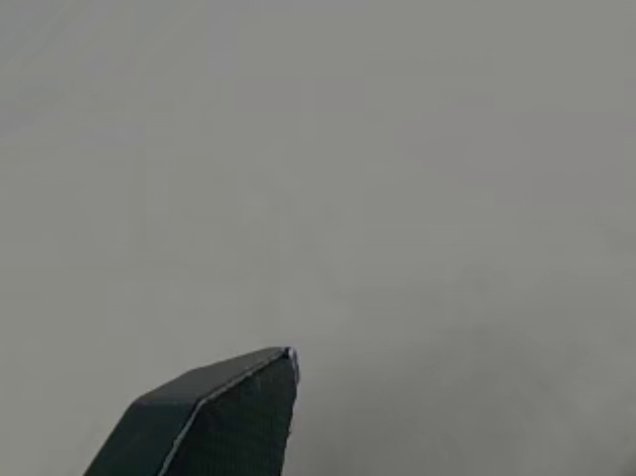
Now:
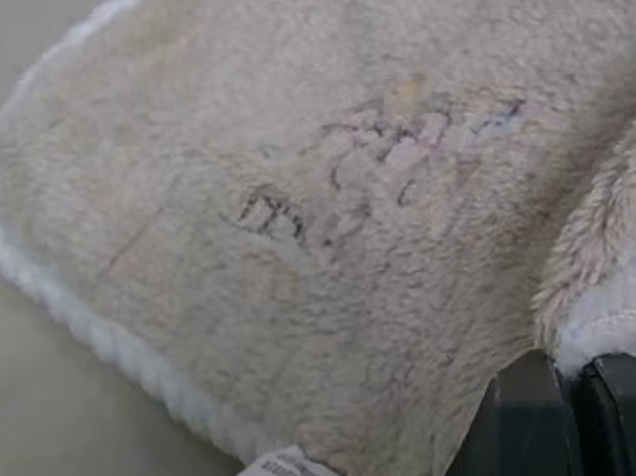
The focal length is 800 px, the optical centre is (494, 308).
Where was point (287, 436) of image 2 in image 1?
out of view
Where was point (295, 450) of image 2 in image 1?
out of view
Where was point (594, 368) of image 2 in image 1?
on the gripper
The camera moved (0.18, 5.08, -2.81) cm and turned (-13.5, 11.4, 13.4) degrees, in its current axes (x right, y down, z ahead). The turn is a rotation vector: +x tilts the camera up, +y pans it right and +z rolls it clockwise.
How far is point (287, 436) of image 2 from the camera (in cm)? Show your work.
Same point in image 1: out of view, so can't triangulate
Estimated depth ~ 12.7 cm
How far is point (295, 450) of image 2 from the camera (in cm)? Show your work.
Same point in image 1: out of view, so can't triangulate
Estimated depth ~ 12.5 cm
